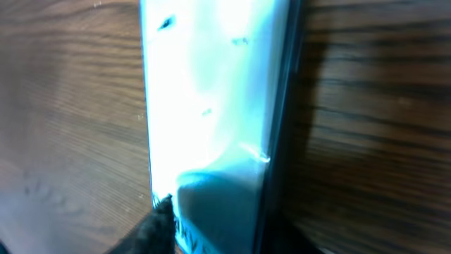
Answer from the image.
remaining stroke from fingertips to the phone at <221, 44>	0.8 cm
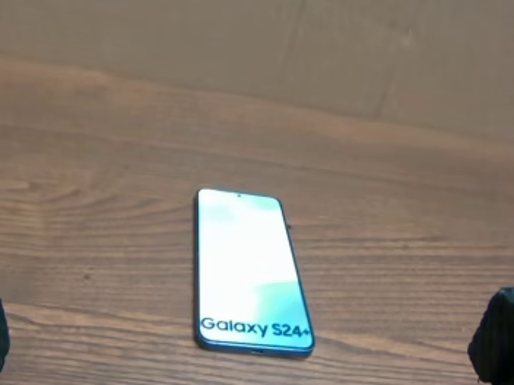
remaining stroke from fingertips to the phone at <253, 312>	15.9 cm
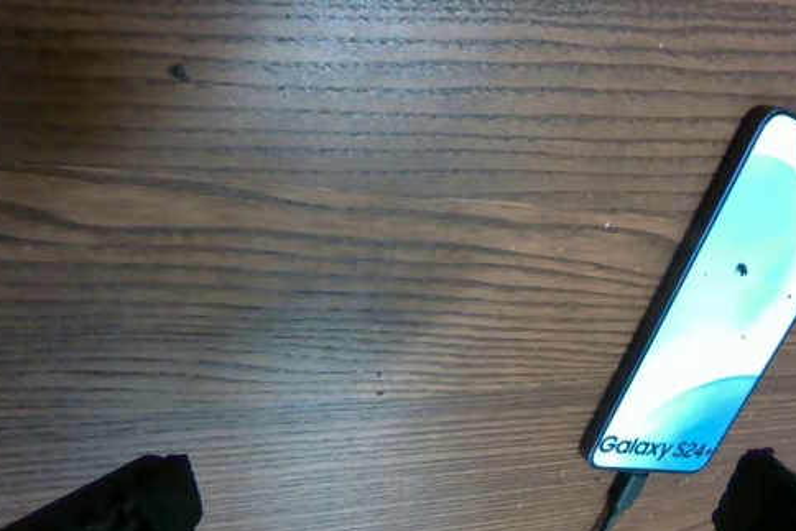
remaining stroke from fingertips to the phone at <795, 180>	12.6 cm
